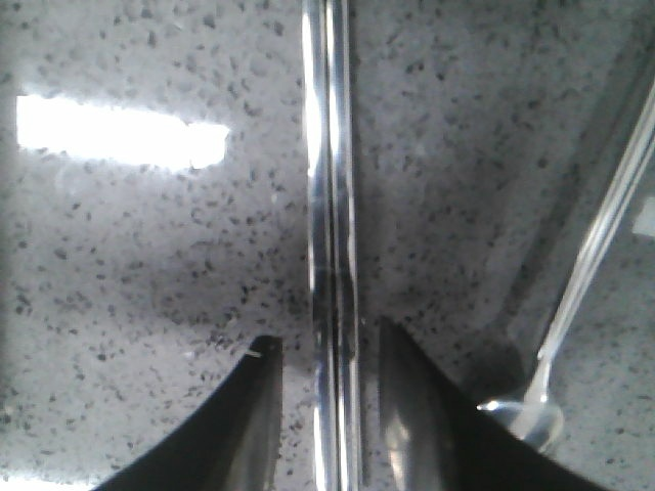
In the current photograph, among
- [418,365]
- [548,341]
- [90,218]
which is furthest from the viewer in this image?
[548,341]

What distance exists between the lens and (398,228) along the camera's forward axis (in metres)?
0.125

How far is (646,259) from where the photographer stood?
13.5 cm

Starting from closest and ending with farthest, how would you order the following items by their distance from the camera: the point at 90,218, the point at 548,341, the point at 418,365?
the point at 418,365 < the point at 90,218 < the point at 548,341

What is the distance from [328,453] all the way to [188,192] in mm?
87

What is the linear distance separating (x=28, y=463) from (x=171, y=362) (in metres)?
0.053

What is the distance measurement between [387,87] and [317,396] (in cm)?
8.5

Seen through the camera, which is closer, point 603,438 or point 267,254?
point 267,254

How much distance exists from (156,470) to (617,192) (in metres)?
0.120

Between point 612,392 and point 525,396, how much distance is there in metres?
0.028

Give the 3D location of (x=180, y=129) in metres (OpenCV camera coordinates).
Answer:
(-0.032, -0.023, 0.112)

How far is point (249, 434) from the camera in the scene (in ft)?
0.250

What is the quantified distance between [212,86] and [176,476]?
7.8 centimetres

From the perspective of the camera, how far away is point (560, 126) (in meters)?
0.119

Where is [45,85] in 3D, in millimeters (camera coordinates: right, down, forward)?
(-59, -31, 107)

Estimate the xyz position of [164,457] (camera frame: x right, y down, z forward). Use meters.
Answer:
(-0.022, 0.030, 0.069)

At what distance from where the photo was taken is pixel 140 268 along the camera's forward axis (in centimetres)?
12.3

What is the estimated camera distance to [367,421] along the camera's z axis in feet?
0.480

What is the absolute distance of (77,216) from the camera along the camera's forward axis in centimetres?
11.7

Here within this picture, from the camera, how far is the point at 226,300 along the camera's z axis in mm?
128

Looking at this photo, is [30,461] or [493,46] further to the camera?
[30,461]

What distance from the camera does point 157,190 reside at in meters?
0.117

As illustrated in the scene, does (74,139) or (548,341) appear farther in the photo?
(548,341)
